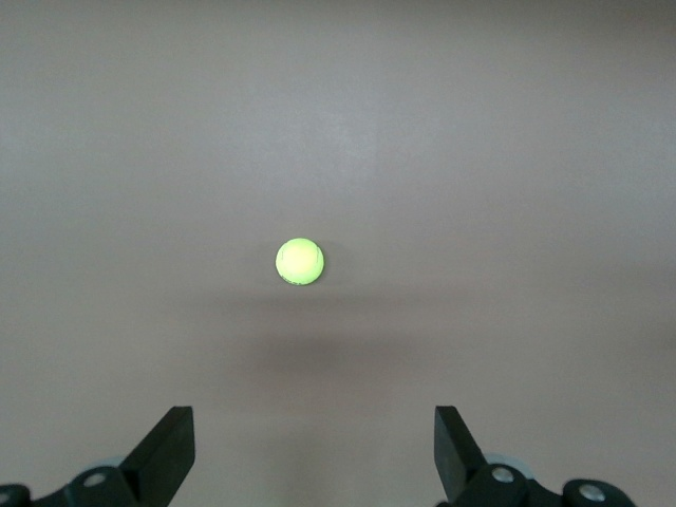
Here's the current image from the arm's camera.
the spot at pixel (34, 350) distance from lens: 62 cm.
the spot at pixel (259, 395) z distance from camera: 64 cm.
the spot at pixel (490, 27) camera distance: 57 cm.
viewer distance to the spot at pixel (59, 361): 63 cm.
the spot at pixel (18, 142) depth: 58 cm.
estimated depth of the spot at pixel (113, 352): 62 cm.
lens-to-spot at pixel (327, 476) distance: 66 cm.
